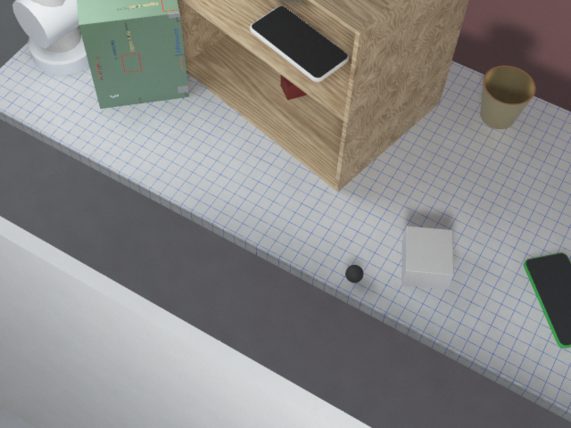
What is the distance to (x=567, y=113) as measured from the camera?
4.868 feet

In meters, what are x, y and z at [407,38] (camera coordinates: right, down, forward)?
(0.177, -0.255, 1.195)

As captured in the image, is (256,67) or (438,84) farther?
(256,67)

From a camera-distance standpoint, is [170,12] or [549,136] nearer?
[170,12]

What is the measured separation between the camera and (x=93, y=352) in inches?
46.37

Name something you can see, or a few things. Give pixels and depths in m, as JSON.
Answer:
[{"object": "ball", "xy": [354, 274], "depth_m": 1.265}, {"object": "box", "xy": [427, 258], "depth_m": 1.258}]

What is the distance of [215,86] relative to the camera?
4.877ft

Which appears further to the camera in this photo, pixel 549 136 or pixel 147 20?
pixel 549 136

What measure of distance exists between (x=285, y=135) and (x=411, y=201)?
0.814 ft

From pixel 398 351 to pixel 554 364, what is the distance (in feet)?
3.29

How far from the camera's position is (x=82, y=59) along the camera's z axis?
1.49 m

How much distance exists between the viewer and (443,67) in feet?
4.55

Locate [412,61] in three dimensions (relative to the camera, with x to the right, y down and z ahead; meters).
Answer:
(0.195, -0.235, 1.264)

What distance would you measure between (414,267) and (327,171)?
243mm

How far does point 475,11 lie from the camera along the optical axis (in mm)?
1712

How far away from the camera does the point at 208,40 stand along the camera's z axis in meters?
1.52

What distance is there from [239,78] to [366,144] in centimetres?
30.0

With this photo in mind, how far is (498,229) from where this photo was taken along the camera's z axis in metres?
1.35
